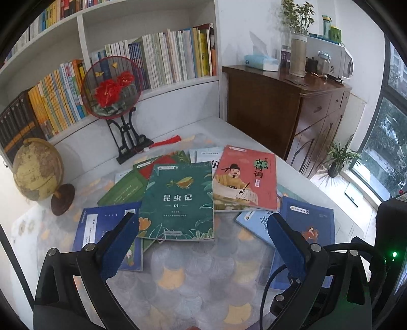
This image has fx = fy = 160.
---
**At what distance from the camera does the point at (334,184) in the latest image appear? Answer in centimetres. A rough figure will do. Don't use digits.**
one hundred twenty-two centimetres

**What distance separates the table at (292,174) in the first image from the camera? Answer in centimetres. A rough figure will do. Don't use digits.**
forty-two centimetres

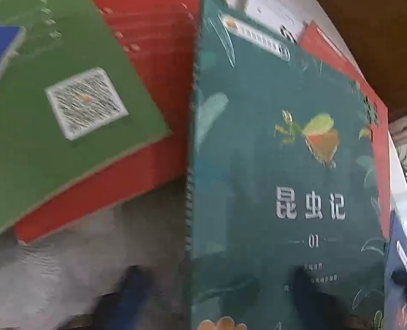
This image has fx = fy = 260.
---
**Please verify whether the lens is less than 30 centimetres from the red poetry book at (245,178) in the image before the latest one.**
no

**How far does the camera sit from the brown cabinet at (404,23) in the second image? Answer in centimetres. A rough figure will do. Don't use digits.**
thirty centimetres

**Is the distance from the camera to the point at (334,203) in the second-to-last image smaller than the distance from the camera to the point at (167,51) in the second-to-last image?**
yes

